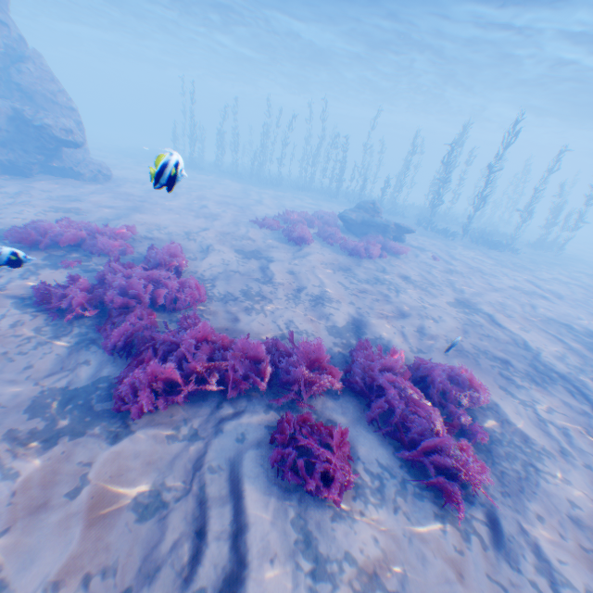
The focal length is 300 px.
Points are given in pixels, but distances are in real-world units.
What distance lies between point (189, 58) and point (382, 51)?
32.2m

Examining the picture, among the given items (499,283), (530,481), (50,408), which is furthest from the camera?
(499,283)

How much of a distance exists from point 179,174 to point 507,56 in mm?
29770

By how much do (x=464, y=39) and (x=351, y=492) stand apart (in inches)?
1141

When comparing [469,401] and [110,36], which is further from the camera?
[110,36]

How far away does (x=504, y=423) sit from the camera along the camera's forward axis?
5328 millimetres

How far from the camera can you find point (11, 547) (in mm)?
2695

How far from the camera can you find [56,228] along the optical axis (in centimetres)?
830

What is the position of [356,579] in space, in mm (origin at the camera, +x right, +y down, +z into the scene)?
(592, 2804, 2938)

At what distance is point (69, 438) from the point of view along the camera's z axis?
3.66m

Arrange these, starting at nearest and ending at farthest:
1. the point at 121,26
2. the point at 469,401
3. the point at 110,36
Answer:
the point at 469,401 < the point at 121,26 < the point at 110,36

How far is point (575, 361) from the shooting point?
799 cm

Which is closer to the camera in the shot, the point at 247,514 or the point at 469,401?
the point at 247,514

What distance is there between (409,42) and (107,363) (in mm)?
30213

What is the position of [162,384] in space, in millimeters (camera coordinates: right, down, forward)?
(-1972, 1303, 4367)

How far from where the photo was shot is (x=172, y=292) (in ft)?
21.8

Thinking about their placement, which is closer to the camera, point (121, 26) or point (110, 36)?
point (121, 26)

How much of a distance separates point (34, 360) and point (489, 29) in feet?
92.6

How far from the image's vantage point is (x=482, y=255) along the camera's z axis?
18.5m

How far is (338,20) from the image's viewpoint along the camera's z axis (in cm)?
2198

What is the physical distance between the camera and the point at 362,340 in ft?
20.0

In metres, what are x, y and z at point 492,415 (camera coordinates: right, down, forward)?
(3.61, 2.19, 5.46)

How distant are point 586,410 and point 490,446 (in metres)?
3.12
